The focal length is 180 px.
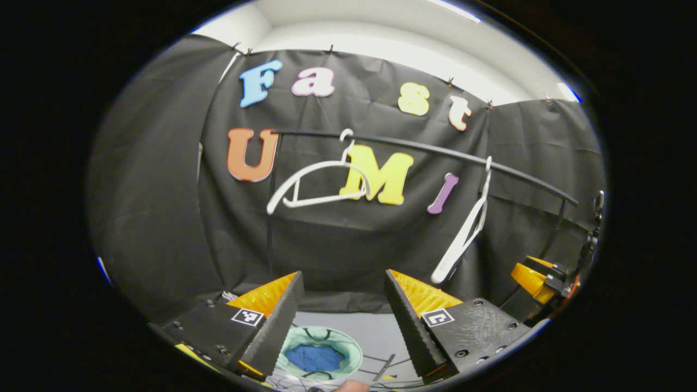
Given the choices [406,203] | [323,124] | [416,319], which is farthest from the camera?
[406,203]

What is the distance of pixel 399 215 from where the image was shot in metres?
0.823

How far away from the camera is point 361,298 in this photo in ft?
3.186

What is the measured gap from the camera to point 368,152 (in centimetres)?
73.5

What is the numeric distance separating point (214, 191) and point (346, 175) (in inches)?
27.60

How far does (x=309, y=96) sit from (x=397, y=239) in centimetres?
91.1

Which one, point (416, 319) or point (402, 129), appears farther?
point (402, 129)

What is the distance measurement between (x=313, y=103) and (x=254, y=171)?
1.457 ft

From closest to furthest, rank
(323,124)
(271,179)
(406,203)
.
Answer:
(271,179) → (323,124) → (406,203)

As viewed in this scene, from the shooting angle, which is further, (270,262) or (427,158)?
(427,158)

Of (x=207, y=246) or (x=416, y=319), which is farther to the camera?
(x=207, y=246)

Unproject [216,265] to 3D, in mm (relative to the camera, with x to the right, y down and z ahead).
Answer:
(-870, 504, 807)

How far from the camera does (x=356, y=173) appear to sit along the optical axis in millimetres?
761

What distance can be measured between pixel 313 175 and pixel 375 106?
0.464 metres

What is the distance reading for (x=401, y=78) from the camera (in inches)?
24.79

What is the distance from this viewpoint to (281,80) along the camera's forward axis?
0.589m

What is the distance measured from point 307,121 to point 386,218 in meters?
0.632

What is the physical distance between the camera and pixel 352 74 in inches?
24.38

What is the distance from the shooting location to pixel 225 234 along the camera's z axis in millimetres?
783

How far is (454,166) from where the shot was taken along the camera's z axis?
0.789 m

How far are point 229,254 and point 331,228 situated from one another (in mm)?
691

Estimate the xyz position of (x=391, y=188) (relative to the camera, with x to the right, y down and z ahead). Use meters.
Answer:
(0.203, -0.051, 0.793)

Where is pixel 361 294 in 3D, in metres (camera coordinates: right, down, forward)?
(0.086, 0.722, 0.971)
